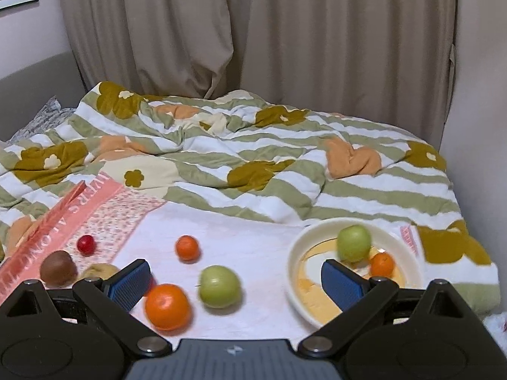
**the green apple @ x=220, y=289, width
Answer in centimetres. Digits only.**
5.0

**Judging from the image, how far is the small orange @ x=167, y=306 from the green apple @ x=220, y=289, in centimetres? Digits only.**
6.5

**What's the depth to the green apple @ x=220, y=289, in centimetres? Digits only.**
32.0

